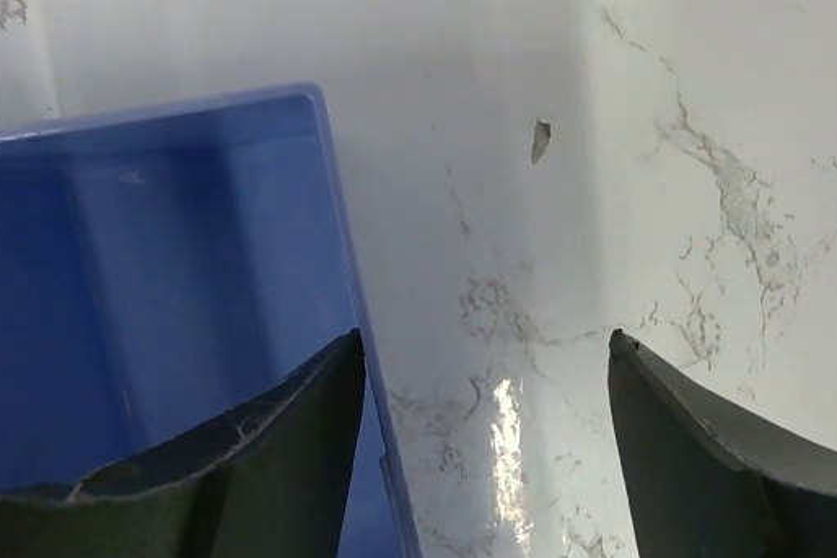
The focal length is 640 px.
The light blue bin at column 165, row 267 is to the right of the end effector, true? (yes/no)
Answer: No.
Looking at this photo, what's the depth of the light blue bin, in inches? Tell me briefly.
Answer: Looks like 7.0 inches.
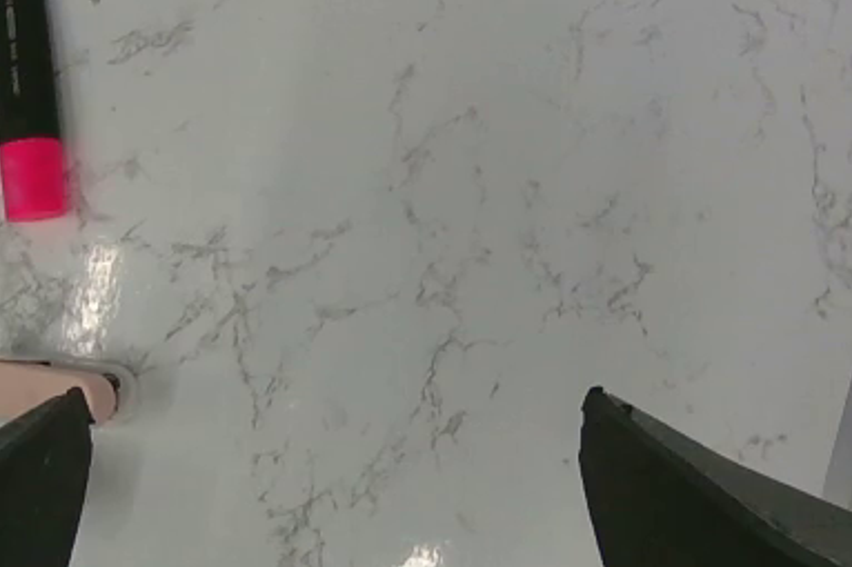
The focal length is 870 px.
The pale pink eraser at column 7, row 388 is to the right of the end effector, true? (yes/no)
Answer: No.
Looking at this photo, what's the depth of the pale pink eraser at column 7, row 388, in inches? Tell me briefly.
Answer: Looks like 13.5 inches.
